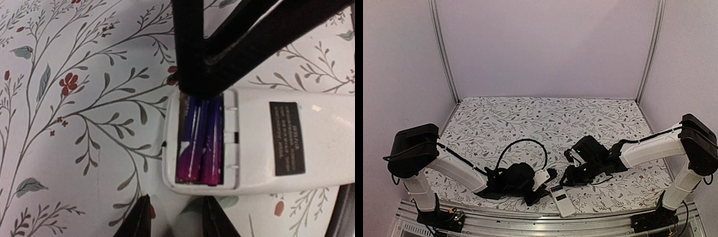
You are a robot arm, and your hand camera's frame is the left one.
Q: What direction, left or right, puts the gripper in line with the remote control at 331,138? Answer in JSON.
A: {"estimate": "right"}
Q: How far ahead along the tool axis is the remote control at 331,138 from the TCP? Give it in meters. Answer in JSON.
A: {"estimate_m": 0.008}
